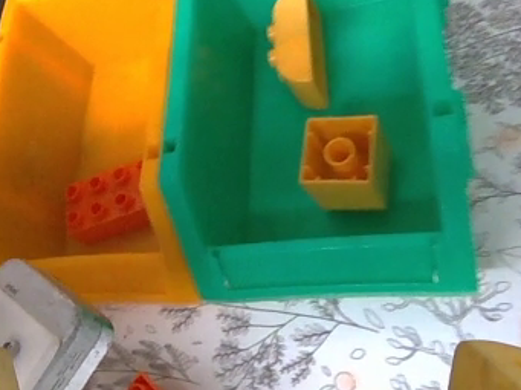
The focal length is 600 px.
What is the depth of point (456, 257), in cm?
22.6
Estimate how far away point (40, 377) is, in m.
0.182
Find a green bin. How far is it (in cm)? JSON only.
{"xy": [313, 268], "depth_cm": 25.1}
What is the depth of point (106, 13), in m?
0.358
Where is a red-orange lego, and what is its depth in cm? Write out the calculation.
Location: (106, 202)
Edges: (97, 174), (117, 238)
Size in the image = √((117 - 97)² + (238 - 174)²) = 67 px
True size ≈ 3.8 cm
Depth = focal length · true size / size in the image = 600 · 3.8 / 67 = 34.0 cm
